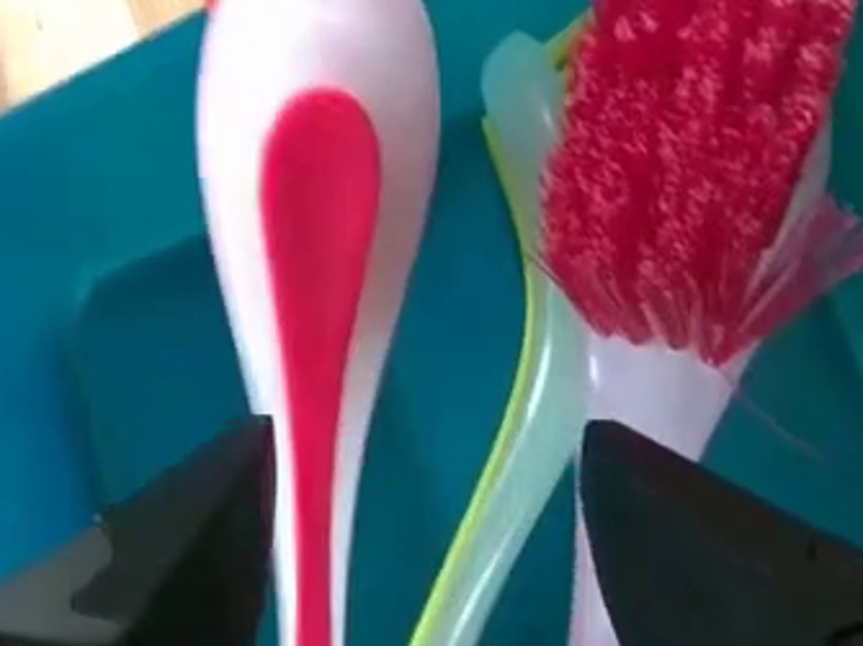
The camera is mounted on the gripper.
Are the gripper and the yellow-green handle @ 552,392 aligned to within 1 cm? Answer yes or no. No.
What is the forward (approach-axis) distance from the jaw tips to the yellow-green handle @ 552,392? The yellow-green handle @ 552,392: 5.1 cm.
